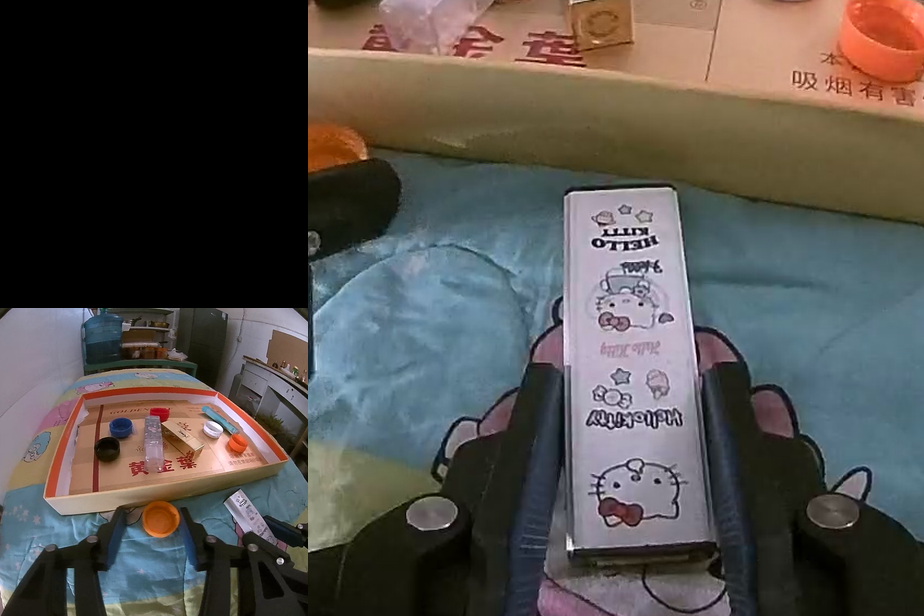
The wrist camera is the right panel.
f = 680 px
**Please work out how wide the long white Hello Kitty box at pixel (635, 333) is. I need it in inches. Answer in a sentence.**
The breadth of the long white Hello Kitty box at pixel (635, 333) is about 1.0 inches.

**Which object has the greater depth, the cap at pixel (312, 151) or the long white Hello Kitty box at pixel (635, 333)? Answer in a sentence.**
Between the cap at pixel (312, 151) and the long white Hello Kitty box at pixel (635, 333), the one lying at greater depth is the cap.

